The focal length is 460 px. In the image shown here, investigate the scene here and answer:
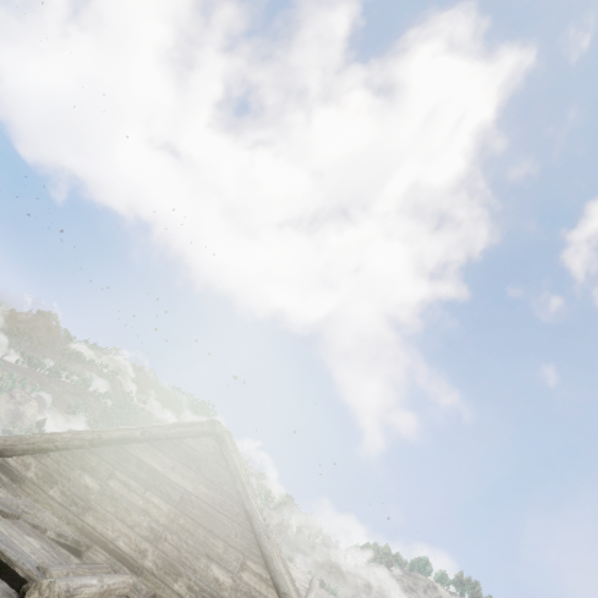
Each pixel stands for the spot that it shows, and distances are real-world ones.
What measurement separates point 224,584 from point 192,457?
2261 millimetres

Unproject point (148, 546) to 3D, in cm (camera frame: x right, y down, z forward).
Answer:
(-268, 435, 761)

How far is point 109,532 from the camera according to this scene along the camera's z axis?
772cm

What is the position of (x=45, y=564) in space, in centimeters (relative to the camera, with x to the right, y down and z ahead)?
(-348, 364, 578)

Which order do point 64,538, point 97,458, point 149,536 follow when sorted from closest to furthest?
1. point 64,538
2. point 149,536
3. point 97,458

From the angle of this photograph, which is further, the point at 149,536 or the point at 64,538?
the point at 149,536

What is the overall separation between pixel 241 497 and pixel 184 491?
1086 mm

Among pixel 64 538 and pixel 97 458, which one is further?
pixel 97 458

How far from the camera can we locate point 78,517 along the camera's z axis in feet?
25.7

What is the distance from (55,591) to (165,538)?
9.65 feet

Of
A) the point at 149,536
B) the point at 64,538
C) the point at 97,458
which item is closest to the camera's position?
the point at 64,538

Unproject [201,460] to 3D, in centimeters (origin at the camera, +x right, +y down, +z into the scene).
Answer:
(-195, 316, 864)

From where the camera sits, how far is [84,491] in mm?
8145

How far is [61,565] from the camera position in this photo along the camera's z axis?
231 inches

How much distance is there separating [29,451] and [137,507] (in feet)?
8.60

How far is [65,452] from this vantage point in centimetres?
861

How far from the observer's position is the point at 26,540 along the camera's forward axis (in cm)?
614

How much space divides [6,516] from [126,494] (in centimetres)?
214

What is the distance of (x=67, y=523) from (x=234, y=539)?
10.1 feet

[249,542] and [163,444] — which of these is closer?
[249,542]

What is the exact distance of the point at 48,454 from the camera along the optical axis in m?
8.57

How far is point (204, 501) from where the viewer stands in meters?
8.14

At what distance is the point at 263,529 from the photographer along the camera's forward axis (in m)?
7.86
